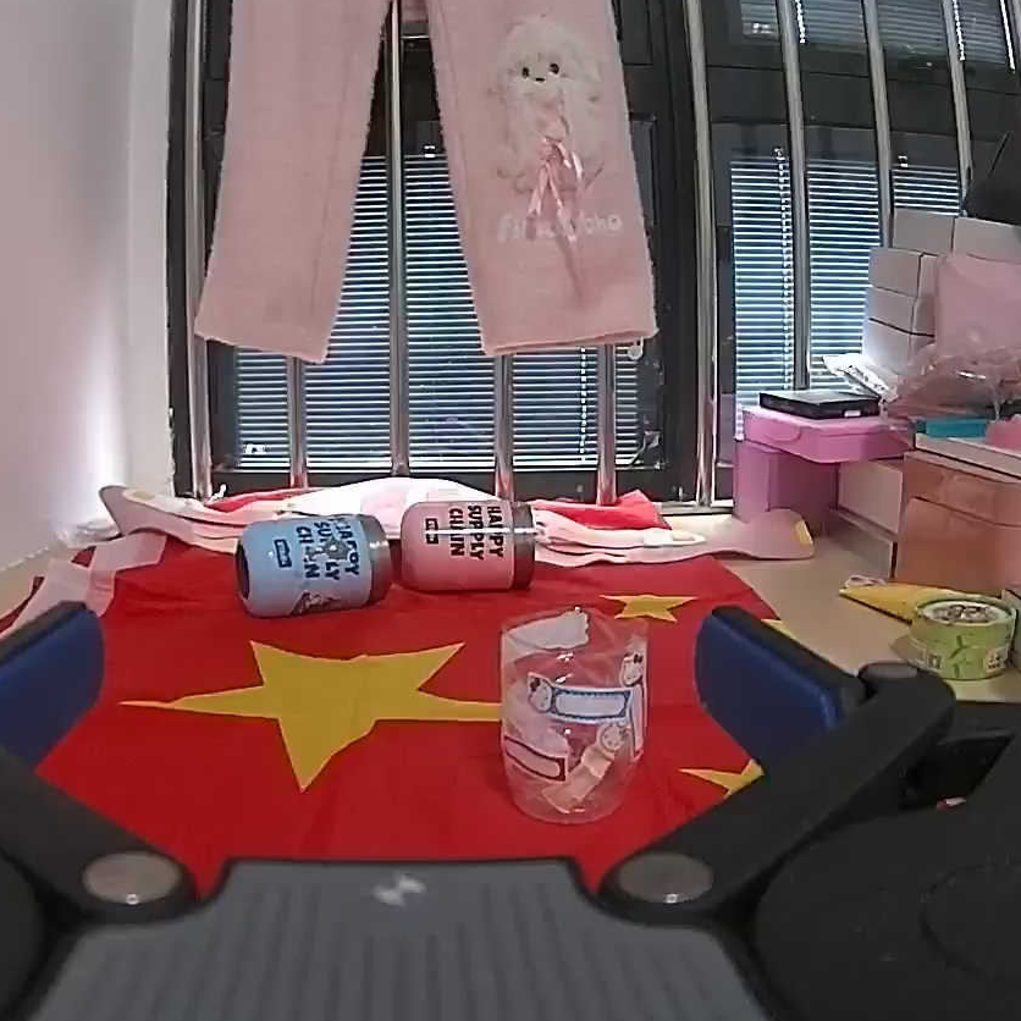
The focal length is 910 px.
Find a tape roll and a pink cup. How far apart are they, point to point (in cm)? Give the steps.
Tape roll: at (965, 636), depth ≈ 50.7 cm
Pink cup: at (468, 548), depth ≈ 78.5 cm
Gap across the image ≈ 32.1 cm
Depth gap = 78.5 − 50.7 = 27.8 cm
Total distance = √(gap across the image² + depth gap²) = √(32.1² + 27.8²) = 42.5 cm
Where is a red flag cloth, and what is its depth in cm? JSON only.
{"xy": [279, 750], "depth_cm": 47.7}
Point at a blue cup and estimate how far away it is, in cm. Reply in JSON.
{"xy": [315, 567], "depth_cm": 72.6}
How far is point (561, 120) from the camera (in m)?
1.01
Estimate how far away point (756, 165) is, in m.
1.13
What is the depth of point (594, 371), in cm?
119.5
